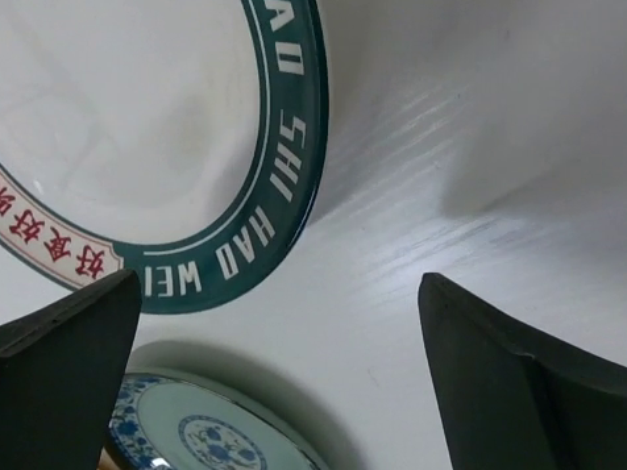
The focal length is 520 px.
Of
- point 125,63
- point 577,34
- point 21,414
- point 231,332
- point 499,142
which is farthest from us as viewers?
point 231,332

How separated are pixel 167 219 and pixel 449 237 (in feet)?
0.33

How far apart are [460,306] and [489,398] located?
2.3 centimetres

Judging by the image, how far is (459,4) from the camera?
0.411 ft

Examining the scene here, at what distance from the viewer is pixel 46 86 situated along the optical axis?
17.9 cm

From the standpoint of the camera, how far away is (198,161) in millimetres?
173

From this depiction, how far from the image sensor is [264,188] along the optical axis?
0.516ft

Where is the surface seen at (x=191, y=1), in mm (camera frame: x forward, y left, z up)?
(143, 35, 66)

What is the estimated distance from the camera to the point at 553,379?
75mm

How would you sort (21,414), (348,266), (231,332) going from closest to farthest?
(21,414), (348,266), (231,332)

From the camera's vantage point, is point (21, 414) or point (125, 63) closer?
point (21, 414)

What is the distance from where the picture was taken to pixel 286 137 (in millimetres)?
142

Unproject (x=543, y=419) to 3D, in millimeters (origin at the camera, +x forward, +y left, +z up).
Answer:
(75, -33, -26)

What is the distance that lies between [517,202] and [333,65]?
0.214ft

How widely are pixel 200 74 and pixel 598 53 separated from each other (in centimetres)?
10.7

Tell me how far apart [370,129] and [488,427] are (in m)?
0.09

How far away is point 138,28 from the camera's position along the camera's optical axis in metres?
0.15

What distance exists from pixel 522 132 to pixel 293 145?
0.06 metres

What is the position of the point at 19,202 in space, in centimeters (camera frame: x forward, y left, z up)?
(20.5, 12.0, 1.3)

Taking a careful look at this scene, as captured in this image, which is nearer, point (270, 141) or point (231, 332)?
point (270, 141)

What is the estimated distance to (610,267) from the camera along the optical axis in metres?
0.15

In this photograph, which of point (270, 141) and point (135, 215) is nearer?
point (270, 141)

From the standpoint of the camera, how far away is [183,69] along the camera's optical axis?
15.6 centimetres
